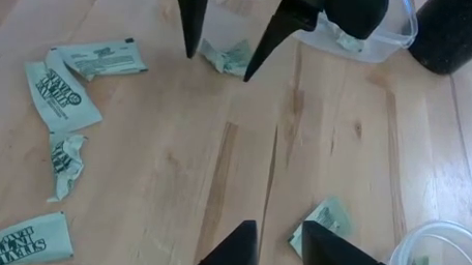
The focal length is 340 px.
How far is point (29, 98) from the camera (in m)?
0.23
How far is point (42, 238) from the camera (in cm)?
19.5
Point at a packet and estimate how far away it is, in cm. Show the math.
Location: (66, 109)
Opposite edges: (37, 108), (77, 83)
Apparent span = sqrt((77 - 37)**2 + (108 - 83)**2) = 47 px
Real span ~ 3.1 cm
Depth = focal length * real span / apparent span = 340 * 3.1 / 47 = 22.4 cm
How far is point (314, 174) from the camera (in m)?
0.29
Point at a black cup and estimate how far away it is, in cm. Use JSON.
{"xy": [465, 23], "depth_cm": 35.5}
